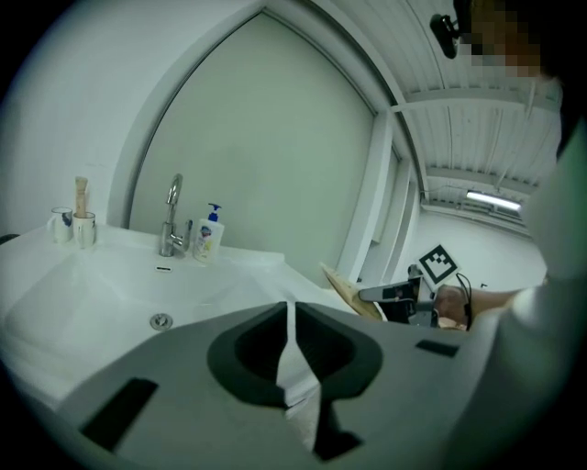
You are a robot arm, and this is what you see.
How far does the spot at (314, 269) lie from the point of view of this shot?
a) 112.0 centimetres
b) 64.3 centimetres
a) 112.0 centimetres
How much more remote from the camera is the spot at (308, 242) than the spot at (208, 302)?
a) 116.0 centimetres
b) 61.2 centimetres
b) 61.2 centimetres
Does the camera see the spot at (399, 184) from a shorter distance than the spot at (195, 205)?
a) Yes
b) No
b) No
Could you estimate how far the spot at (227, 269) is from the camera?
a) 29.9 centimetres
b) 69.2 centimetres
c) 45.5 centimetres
c) 45.5 centimetres
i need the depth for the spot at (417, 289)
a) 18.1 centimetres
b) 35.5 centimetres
a) 18.1 centimetres
